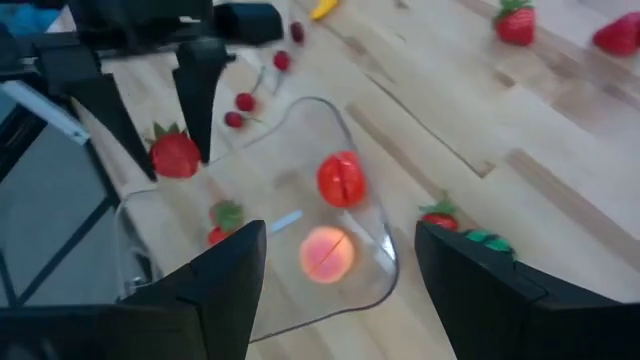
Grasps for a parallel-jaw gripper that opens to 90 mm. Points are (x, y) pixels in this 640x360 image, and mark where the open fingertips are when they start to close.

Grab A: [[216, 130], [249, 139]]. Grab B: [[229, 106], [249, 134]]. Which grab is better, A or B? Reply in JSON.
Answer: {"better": "B", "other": "slips"}

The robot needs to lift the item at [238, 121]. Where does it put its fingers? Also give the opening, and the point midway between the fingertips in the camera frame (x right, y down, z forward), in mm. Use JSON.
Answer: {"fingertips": [[219, 119], [253, 127]], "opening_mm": 56, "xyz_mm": [-106, -71, 418]}

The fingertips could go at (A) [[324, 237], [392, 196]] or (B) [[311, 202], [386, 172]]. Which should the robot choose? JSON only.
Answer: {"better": "B", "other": "slips"}

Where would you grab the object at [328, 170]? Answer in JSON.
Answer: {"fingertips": [[329, 215], [365, 150]]}

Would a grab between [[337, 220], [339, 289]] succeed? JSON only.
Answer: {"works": true}

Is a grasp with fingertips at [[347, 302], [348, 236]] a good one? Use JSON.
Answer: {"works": false, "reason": "finger_hits_object"}

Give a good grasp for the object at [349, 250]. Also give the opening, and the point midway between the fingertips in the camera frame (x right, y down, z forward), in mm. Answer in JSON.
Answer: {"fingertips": [[329, 219], [336, 291]], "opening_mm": 71, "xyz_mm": [14, 77, 331]}

